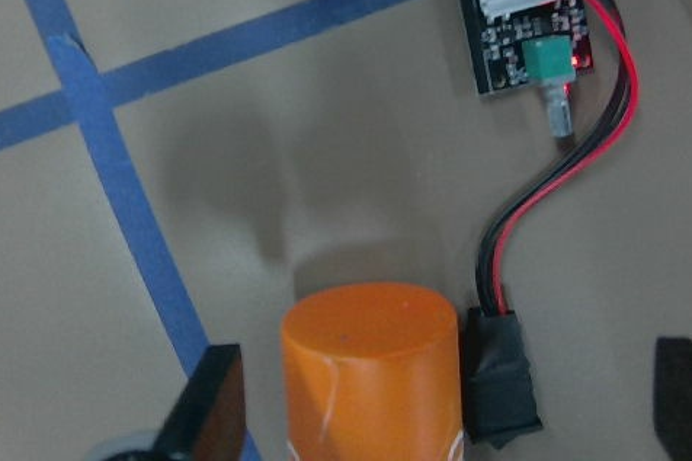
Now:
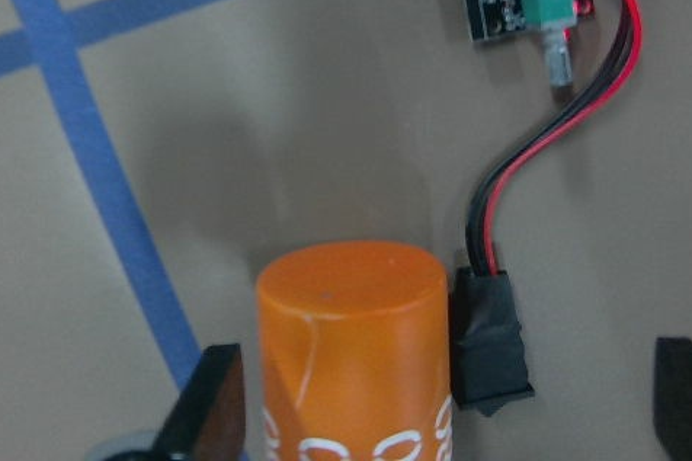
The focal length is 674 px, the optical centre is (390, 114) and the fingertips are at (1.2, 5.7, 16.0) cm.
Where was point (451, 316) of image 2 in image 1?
[462, 354]
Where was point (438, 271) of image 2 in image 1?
[449, 313]
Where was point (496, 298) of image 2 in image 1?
[505, 337]
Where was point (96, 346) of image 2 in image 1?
[132, 382]
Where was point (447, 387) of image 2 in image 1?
[459, 423]
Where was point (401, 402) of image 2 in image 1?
[416, 439]
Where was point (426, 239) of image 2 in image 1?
[438, 281]
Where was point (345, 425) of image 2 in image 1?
out of view
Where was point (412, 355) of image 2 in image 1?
[425, 394]
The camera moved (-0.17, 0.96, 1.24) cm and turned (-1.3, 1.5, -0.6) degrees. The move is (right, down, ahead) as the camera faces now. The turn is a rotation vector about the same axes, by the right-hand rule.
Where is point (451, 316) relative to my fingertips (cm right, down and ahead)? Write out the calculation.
Match in image 1: (462, 354)
Lens distortion: small
With the camera's turn undone = (462, 354) rotated by (1.3, -1.5, 0.6) degrees = (441, 337)
Disparity in y = 337 - 316 = 21 px
Pixels from centre = 337 - 114 = 223 px
Depth = (focal length · move down - pixels from centre · move ahead) / disparity = (674 · 0.96 - 223 · 1.24) / 21 = (647.04 - 276.52) / 21 = 370.52 / 21 = 17.6 cm
Right of the camera = (x - centre x) · depth / focal length = (451 - 390) · 17.6 / 674 = 1.6 cm
Down from the camera = (y - centre y) · depth / focal length = (316 - 114) · 17.6 / 674 = 5.3 cm
From the fingertips = (right, down, depth) - fingertips = (1.6, 5.3, 17.6) - (1.2, 5.7, 16.0) = (0.4, -0.4, 1.6) cm
If I closed now, would that point be between the fingertips? no
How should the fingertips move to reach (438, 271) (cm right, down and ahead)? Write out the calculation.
Match in image 1: (449, 313)
Lens distortion: small
With the camera's turn undone = (449, 313) rotated by (1.3, -1.5, 0.6) degrees = (429, 297)
Disparity in y = 297 - 271 = 26 px
Pixels from centre = 297 - 114 = 183 px
Depth = (focal length · move down - pixels from centre · move ahead) / disparity = (674 · 0.96 - 183 · 1.24) / 26 = (647.04 - 226.92) / 26 = 420.12 / 26 = 16.2 cm
Right of the camera = (x - centre x) · depth / focal length = (438 - 390) · 16.2 / 674 = 1.2 cm
Down from the camera = (y - centre y) · depth / focal length = (271 - 114) · 16.2 / 674 = 3.8 cm
From the fingertips = (right, down, depth) - fingertips = (1.2, 3.8, 16.2) - (1.2, 5.7, 16.0) = (0.0, -1.9, 0.2) cm
If I closed now, would that point be between the fingertips? no
